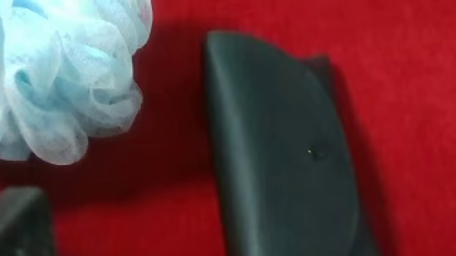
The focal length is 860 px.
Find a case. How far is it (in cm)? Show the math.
Pixel: (294, 191)
Endpoints: (220, 204), (355, 181)
Size in pixels = √((355 − 220)² + (204 − 181)²) = 137 px
Physical size ≈ 6.3 cm
Depth = focal length × physical size / size in pixels = 860 × 6.3 / 137 = 39.5 cm
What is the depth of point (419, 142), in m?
0.457
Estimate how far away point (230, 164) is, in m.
0.407
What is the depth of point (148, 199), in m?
0.434
